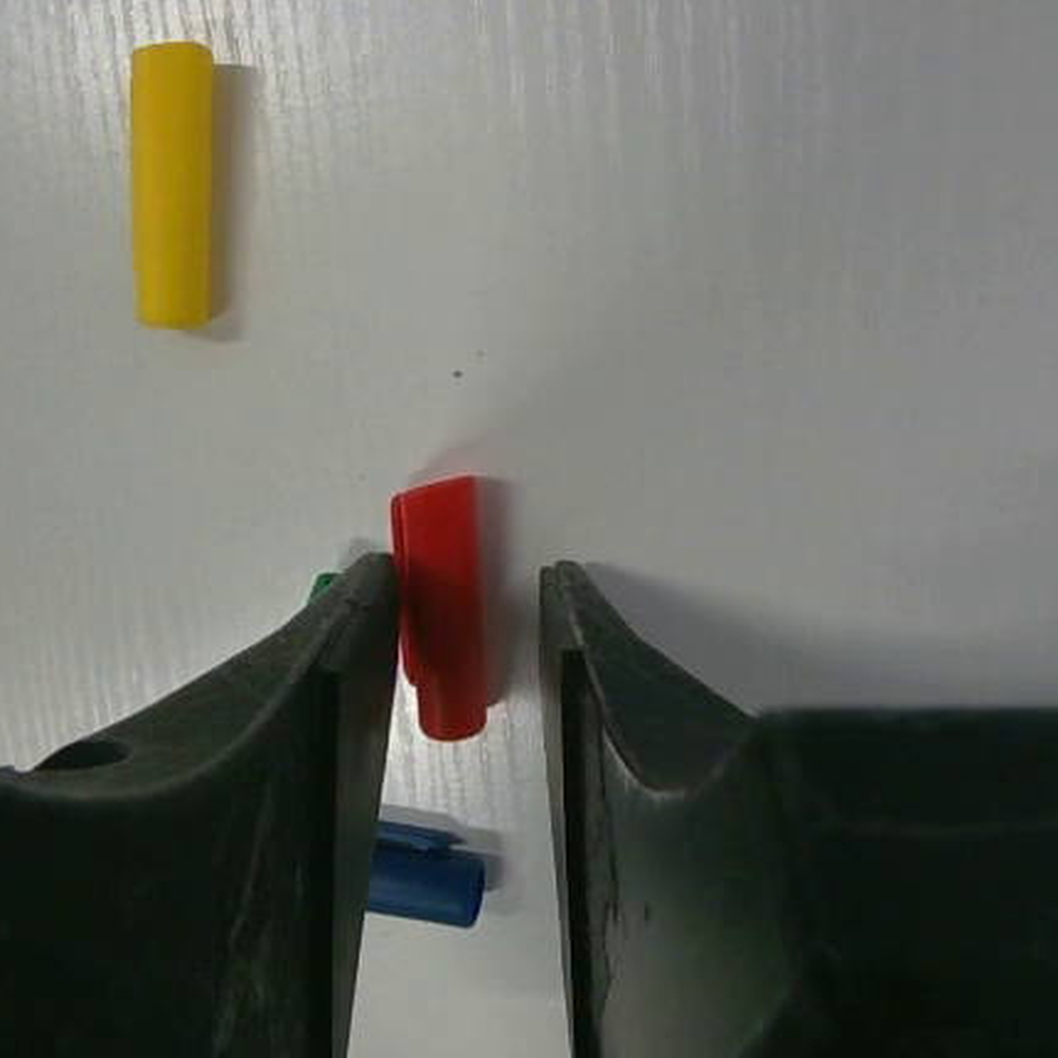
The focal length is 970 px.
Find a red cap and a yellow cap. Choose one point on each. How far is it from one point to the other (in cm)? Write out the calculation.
Red cap: at (441, 604), depth ~ 14.6 cm
Yellow cap: at (173, 180), depth ~ 14.4 cm
Difference across the image ~ 7.5 cm
Depth difference = 14.6 - 14.4 = 0.2 cm
Total distance = sqrt(difference across the image**2 + depth difference**2) = sqrt(7.5**2 + 0.2**2) = 7.5 cm
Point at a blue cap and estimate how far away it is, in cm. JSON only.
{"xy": [431, 869], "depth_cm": 15.9}
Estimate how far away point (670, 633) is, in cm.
14.9
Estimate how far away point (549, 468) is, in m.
0.148
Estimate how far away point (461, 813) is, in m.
0.163
